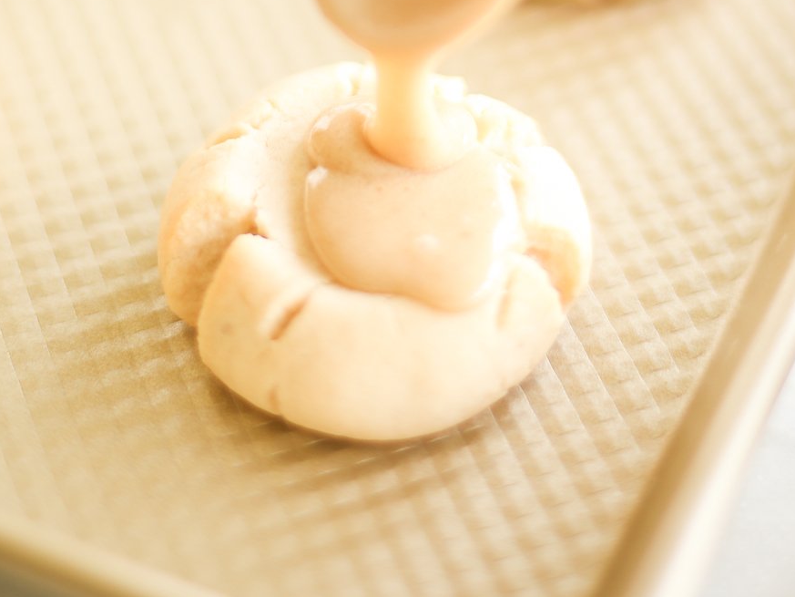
What is the depth value of the thumbprint cookie dough at column 372, row 258? [mm] Roughly is fine. Return JSON. Answer: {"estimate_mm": 332}
the thumbprint cookie dough at column 372, row 258 broader than 90 mm
Return JSON. Answer: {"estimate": false}
